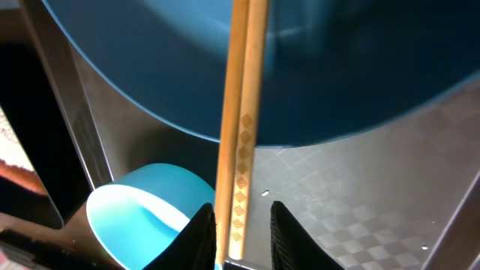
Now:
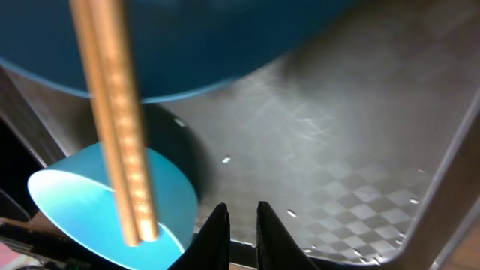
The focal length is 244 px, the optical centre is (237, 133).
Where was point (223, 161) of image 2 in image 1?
[262, 194]
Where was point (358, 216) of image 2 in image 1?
[374, 256]
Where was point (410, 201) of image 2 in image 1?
[422, 247]
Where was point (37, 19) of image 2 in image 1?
[156, 71]
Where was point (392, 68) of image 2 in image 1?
[416, 140]
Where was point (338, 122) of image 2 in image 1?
[368, 174]
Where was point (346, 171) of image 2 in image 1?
[367, 215]
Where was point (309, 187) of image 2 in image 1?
[334, 225]
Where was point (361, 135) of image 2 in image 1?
[386, 186]
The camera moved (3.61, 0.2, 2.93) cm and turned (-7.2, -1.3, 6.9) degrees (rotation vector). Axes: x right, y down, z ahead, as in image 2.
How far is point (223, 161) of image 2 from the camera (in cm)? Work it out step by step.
Same point in image 1: (262, 194)
Lens distortion: small
Without the rotation = (262, 194) rotated by (7.2, 1.3, -6.9) degrees = (272, 159)
Shift in x = 272 - 223 = 49 px
Pixels from centre = 272 - 237 = 35 px
Depth = (focal length * move right - pixels from centre * move ahead) / shift = (244 * 3.61 - 35 * 2.93) / 49 = (880.84 - 102.55) / 49 = 778.29 / 49 = 15.9 cm
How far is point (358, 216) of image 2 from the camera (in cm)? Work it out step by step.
Same point in image 1: (374, 256)
Lens distortion: small
Without the rotation = (374, 256) rotated by (7.2, 1.3, -6.9) degrees = (386, 204)
Shift in x = 386 - 358 = 28 px
Pixels from centre = 386 - 237 = 149 px
Depth = (focal length * move right - pixels from centre * move ahead) / shift = (244 * 3.61 - 149 * 2.93) / 28 = (880.84 - 436.57) / 28 = 444.27 / 28 = 15.9 cm
